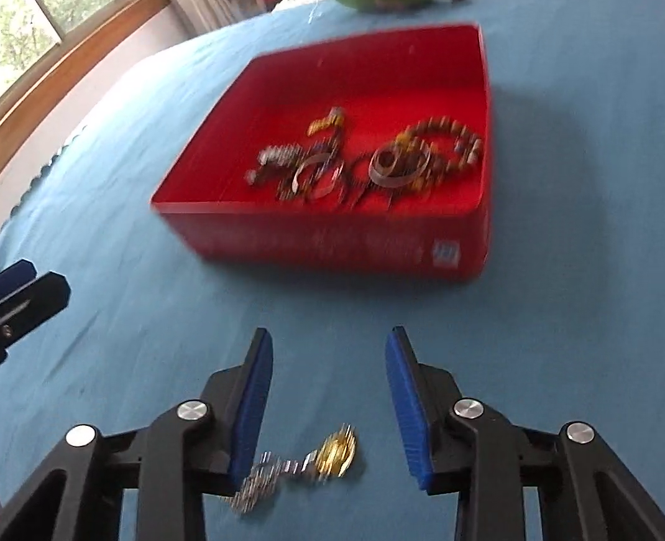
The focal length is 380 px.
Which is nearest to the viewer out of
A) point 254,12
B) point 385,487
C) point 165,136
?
point 385,487

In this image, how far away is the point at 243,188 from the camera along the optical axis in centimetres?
35.5

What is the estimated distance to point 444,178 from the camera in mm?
282

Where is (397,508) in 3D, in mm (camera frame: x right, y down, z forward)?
(36, 132, 180)

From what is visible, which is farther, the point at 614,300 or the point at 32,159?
the point at 32,159

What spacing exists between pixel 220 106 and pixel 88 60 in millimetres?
1545

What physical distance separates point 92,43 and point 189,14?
1.975 feet

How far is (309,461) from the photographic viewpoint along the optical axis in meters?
0.208

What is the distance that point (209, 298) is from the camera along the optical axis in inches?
11.75

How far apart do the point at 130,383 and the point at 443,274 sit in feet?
0.853

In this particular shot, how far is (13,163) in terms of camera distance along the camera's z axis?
1.049 metres

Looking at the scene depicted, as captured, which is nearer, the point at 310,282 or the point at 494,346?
the point at 494,346

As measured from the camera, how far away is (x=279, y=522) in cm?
19.3

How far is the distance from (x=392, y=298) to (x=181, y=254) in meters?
0.203

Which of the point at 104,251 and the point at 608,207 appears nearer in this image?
the point at 608,207

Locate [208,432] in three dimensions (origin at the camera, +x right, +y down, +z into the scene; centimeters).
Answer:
(-2.6, 3.4, 7.2)

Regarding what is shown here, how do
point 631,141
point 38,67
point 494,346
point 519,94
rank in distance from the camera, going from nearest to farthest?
point 494,346
point 631,141
point 519,94
point 38,67

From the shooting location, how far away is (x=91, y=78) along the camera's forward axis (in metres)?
1.300

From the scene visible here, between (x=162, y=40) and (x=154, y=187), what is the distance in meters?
1.747

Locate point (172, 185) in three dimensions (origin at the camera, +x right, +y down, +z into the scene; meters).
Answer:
(-0.137, -0.071, 0.300)

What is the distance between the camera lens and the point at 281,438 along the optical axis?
22.2 centimetres

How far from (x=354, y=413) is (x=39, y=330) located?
0.396m

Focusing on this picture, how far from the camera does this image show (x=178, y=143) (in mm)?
460
